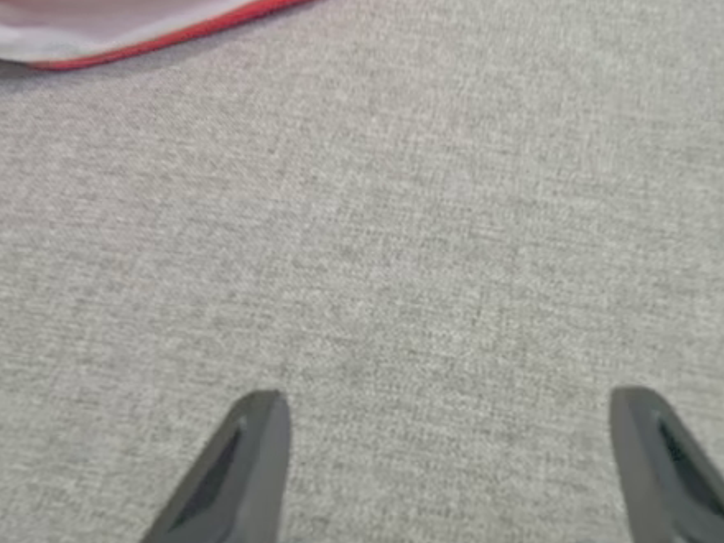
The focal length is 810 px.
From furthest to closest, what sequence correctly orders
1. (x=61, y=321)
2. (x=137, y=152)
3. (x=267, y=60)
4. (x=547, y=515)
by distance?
(x=267, y=60)
(x=137, y=152)
(x=61, y=321)
(x=547, y=515)

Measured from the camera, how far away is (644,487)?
84mm

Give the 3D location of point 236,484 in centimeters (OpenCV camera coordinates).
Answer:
(-1.3, 2.3, 8.6)

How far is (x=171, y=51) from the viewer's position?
21.6 cm

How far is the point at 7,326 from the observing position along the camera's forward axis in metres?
0.156

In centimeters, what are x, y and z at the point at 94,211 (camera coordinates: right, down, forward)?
(-5.4, -1.2, 17.5)

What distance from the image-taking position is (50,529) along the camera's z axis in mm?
129

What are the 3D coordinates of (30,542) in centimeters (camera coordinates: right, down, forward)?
(-5.1, 4.2, 12.8)

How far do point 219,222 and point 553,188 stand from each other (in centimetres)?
7.1

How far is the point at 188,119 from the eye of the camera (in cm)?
19.6

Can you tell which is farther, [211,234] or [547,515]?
[211,234]

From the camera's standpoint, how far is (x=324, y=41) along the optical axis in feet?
0.720

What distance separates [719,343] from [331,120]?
0.101 metres

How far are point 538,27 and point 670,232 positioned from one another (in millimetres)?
85

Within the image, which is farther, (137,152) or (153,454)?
(137,152)

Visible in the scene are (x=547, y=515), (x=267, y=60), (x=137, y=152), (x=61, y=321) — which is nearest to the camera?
(x=547, y=515)

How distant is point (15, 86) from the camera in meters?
0.208

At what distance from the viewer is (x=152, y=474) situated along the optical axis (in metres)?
0.134

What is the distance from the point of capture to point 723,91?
0.203 m

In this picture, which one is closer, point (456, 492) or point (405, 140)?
point (456, 492)

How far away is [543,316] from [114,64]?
128mm

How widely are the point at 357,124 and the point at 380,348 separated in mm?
66
